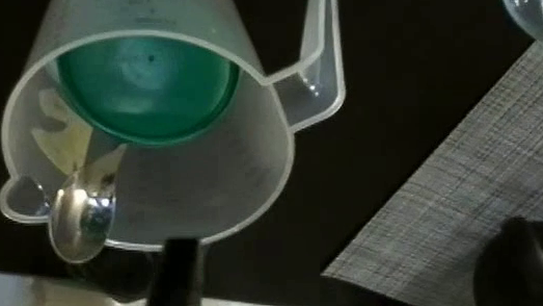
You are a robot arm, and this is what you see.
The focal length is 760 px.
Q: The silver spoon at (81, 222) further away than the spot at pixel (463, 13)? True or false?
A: False.
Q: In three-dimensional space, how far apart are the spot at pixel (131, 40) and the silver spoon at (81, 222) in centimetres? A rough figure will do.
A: Approximately 9 centimetres.
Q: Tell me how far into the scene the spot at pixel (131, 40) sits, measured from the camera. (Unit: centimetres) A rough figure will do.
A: Roughly 36 centimetres from the viewpoint.
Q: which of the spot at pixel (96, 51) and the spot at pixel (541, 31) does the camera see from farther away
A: The spot at pixel (541, 31) lies farther out.
